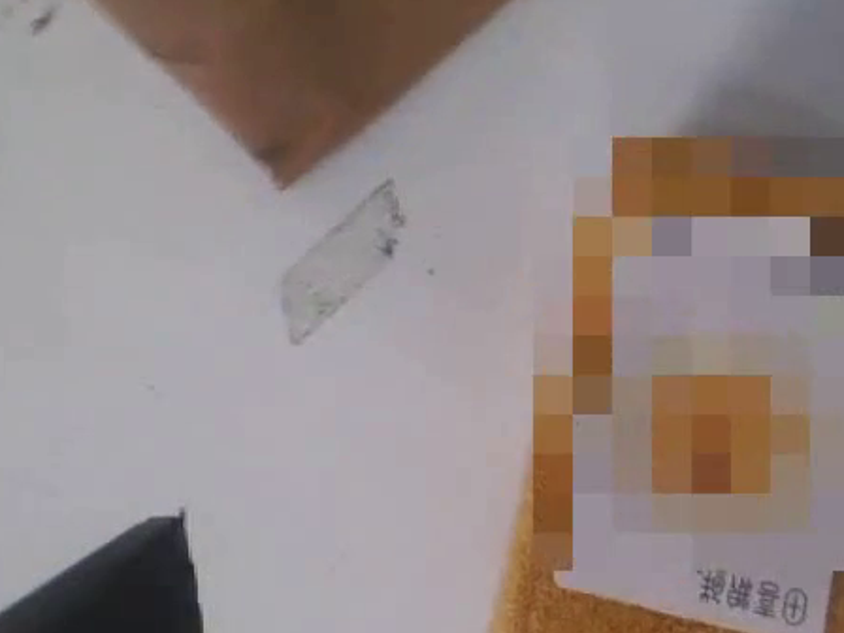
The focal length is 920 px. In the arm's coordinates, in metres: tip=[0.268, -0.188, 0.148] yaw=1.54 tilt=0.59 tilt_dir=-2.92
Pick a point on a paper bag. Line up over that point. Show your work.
Paper bag: at (304, 21)
Going straight down, the gripper lands at: (609, 563)
Offset right in the image ≈ -0.078 m
Offset up in the image ≈ 0.134 m
Image right, in the arm's axes = (cos(yaw), sin(yaw)) = (cos(1.54), sin(1.54)) = (0.031, 1.000)
Image up, in the arm's axes = (-sin(yaw), cos(yaw)) = (-1.000, 0.031)
Move = offset right × image right + offset up × image up = -0.078 × (0.031, 1.000) + 0.134 × (-1.000, 0.031) = (-0.136, -0.074) m
Goal = tip + move = (0.268, -0.188) + (-0.136, -0.074) = (0.132, -0.262) m
Length of the move = √((-0.136)² + (-0.074)²) = 0.155 m
Lined up already (within 0.02 m)? 0.155 ≥ 0.02, so no
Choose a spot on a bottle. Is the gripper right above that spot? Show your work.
Bottle: at (716, 492)
Going straight down, the gripper lands at: (609, 563)
Offset right in the image ≈ 0.023 m
Offset up in the image ≈ 0.015 m
Image right, in the arm's axes = (cos(yaw), sin(yaw)) = (cos(1.54), sin(1.54)) = (0.031, 1.000)
Image up, in the arm's axes = (-sin(yaw), cos(yaw)) = (-1.000, 0.031)
Move = offset right × image right + offset up × image up = 0.023 × (0.031, 1.000) + 0.015 × (-1.000, 0.031) = (-0.014, 0.023) m
Goal = tip + move = (0.268, -0.188) + (-0.014, 0.023) = (0.254, -0.165) m
Length of the move = √((-0.014)² + 0.023²) = 0.027 m
Lined up (within 0.02 m)? 0.027 ≥ 0.02, so no
